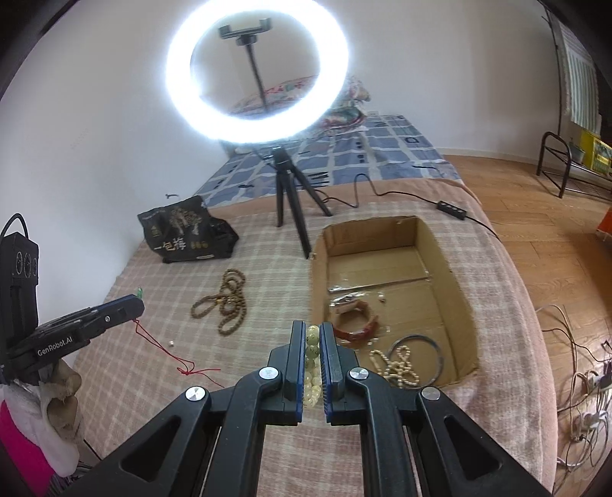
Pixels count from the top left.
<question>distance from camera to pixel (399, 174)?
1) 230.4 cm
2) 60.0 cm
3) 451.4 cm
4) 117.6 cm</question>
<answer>2) 60.0 cm</answer>
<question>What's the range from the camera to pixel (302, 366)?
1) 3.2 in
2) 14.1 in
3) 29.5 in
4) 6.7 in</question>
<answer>1) 3.2 in</answer>
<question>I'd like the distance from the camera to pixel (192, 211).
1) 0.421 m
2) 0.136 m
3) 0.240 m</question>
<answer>1) 0.421 m</answer>
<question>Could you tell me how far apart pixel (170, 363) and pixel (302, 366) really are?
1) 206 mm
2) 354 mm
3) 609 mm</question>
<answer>2) 354 mm</answer>
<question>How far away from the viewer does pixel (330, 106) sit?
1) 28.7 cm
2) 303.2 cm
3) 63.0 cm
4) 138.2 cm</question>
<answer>1) 28.7 cm</answer>
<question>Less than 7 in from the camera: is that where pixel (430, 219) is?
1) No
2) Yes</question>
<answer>1) No</answer>
